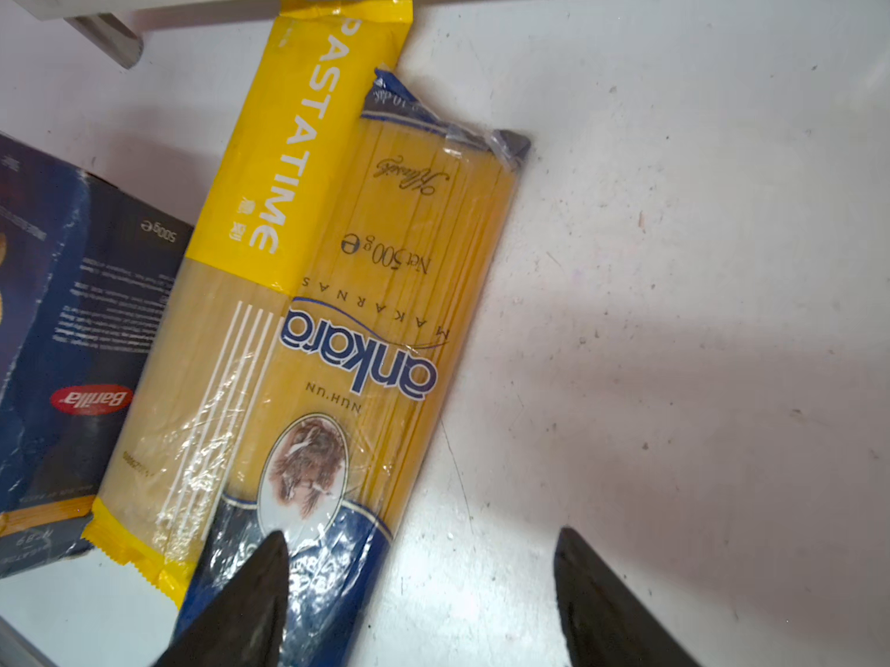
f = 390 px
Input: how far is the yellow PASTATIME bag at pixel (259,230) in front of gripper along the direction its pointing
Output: 13.9 centimeters along the approach axis.
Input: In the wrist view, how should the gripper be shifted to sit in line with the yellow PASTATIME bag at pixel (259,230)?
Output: 7.7 centimeters to the left and 3.8 centimeters up should do it.
